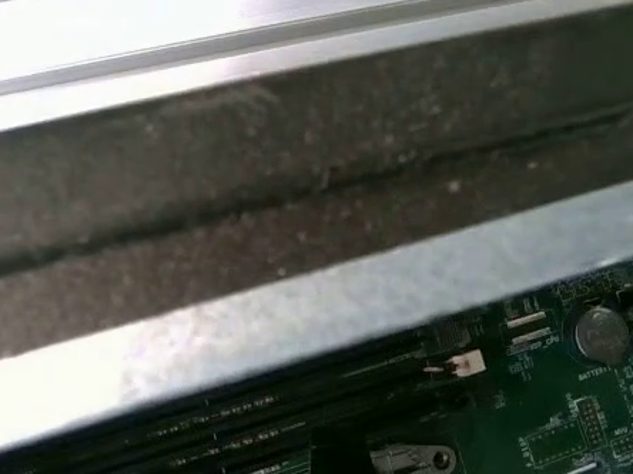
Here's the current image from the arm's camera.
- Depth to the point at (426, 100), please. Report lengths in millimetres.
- The camera sees the point at (426, 100) at a depth of 38 millimeters.
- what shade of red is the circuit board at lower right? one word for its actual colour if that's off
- Green
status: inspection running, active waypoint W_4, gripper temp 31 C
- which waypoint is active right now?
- The active waypoint is W_4.
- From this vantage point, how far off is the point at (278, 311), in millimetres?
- The point at (278, 311) sits 36 millimeters from the camera.
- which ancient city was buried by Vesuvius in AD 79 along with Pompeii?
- Herculaneum
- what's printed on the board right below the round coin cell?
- the word BATTERY
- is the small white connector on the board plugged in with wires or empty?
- wires attached
